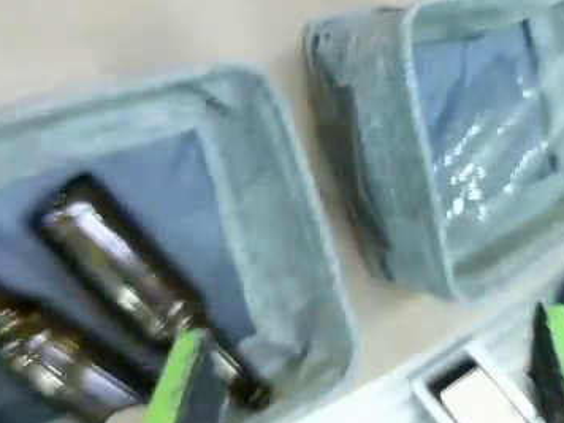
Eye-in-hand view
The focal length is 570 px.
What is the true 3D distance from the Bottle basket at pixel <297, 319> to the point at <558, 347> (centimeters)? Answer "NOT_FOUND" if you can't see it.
30.8 cm
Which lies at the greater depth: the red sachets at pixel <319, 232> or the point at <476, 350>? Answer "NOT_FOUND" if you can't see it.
NOT_FOUND
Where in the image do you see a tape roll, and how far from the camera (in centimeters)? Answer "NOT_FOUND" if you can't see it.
NOT_FOUND
